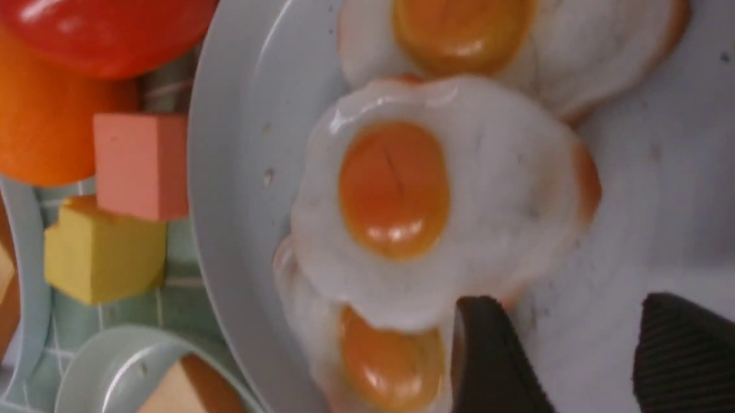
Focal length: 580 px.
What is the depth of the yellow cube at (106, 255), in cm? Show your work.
Physical size ≈ 5.5 cm
Edges: (45, 232), (162, 277)
Size in pixels = √((162 - 45)² + (277 - 232)²) = 125 px
Depth = focal length × physical size / size in pixels = 580 × 5.5 / 125 = 25.5 cm
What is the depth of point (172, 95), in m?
0.261
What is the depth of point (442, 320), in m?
0.170
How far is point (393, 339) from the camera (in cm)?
18.3
